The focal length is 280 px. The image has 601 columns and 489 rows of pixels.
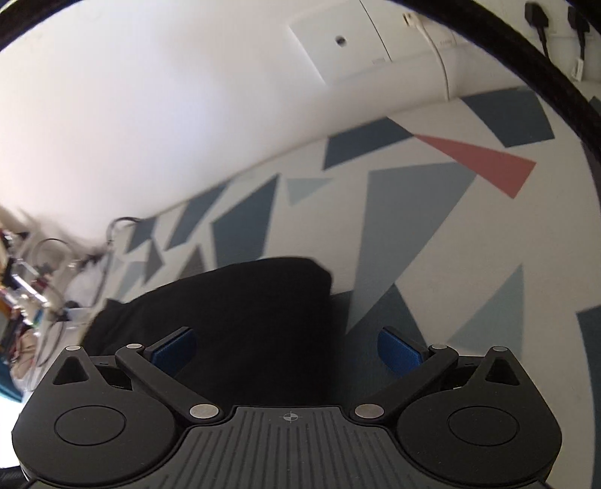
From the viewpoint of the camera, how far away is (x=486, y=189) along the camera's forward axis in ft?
0.564

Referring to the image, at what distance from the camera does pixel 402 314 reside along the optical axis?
161 mm

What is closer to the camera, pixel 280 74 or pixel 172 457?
pixel 172 457

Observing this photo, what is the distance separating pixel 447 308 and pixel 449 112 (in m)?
0.230

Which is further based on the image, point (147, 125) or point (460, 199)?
point (147, 125)

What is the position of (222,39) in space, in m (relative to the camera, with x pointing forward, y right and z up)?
(0.251, -0.079, 0.260)

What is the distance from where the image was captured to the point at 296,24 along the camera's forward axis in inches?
8.91

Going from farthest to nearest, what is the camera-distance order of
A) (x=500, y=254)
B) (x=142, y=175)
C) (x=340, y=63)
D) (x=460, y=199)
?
(x=142, y=175) > (x=340, y=63) > (x=460, y=199) > (x=500, y=254)

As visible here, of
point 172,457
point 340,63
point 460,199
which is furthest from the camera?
point 340,63

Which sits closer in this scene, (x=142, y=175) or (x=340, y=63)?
(x=340, y=63)

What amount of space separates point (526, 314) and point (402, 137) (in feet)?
0.719

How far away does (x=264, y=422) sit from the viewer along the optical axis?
0.172 feet

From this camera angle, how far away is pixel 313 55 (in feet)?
0.836

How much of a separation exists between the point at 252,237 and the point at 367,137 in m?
0.173

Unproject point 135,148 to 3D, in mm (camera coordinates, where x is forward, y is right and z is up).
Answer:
(404, -267, 188)

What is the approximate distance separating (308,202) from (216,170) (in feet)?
0.691

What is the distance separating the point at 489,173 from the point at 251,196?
0.274 m

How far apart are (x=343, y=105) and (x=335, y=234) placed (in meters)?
0.179

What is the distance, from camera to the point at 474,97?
0.763ft

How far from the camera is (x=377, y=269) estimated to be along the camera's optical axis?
0.191 metres

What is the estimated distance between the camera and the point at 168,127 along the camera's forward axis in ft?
1.200

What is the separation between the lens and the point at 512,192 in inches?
6.11

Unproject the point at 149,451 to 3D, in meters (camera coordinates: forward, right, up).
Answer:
(0.039, -0.027, -0.037)
